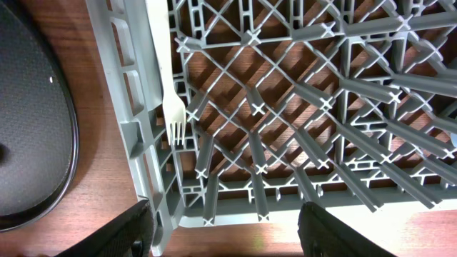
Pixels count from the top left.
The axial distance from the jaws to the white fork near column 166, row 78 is seventeen centimetres.
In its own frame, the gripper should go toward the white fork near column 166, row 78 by six centimetres left and two centimetres up.
